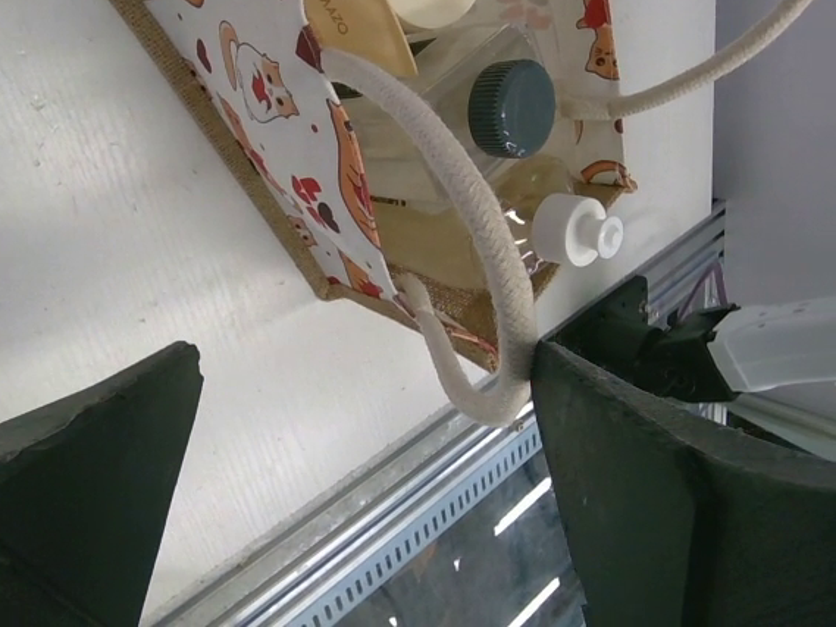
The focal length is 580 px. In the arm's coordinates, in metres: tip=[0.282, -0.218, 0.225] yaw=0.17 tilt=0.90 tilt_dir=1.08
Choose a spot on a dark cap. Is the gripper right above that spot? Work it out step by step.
Dark cap: at (510, 106)
Where the gripper would land: (137, 250)
Gap right in the picture: about 0.081 m
Gap up in the picture: about 0.066 m
Picture right, in the arm's axes = (cos(yaw), sin(yaw)) = (cos(0.17), sin(0.17)) = (0.986, 0.169)
Picture up, in the arm's axes = (-sin(yaw), cos(yaw)) = (-0.169, 0.986)
Move = gap right * picture right + gap up * picture up = 0.081 * (0.986, 0.169) + 0.066 * (-0.169, 0.986) = (0.069, 0.079) m
Target = tip + move = (0.282, -0.218) + (0.069, 0.079) = (0.351, -0.139) m
Length of the move = sqrt(0.069^2 + 0.079^2) = 0.105 m
Lined up (within 0.02 m)? 0.105 >= 0.02, so no
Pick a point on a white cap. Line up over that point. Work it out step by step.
White cap: at (581, 231)
Where the gripper would land: (137, 250)
Gap right in the picture: about 0.131 m
Gap up in the picture: about 0.018 m
Picture right, in the arm's axes = (cos(yaw), sin(yaw)) = (cos(0.17), sin(0.17)) = (0.986, 0.169)
Picture up, in the arm's axes = (-sin(yaw), cos(yaw)) = (-0.169, 0.986)
Move = gap right * picture right + gap up * picture up = 0.131 * (0.986, 0.169) + 0.018 * (-0.169, 0.986) = (0.126, 0.040) m
Target = tip + move = (0.282, -0.218) + (0.126, 0.040) = (0.408, -0.178) m
Length of the move = sqrt(0.126^2 + 0.040^2) = 0.132 m
Lined up before moving (within 0.02 m)? 0.132 >= 0.02, so no
